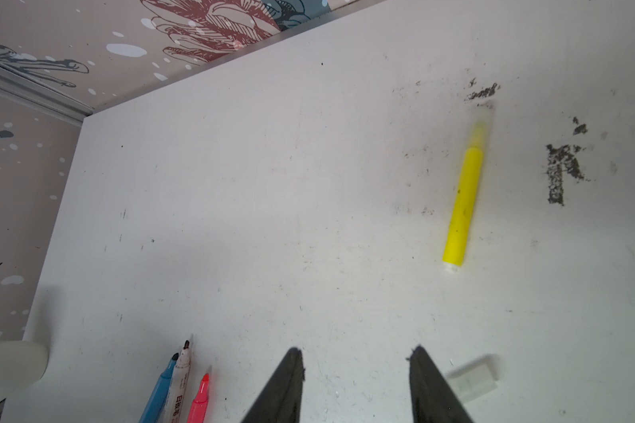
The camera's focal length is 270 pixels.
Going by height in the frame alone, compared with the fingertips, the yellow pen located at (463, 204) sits higher.
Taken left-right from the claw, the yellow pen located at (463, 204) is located 8.8 cm to the right.
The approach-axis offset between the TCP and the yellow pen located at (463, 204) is 13.7 cm.
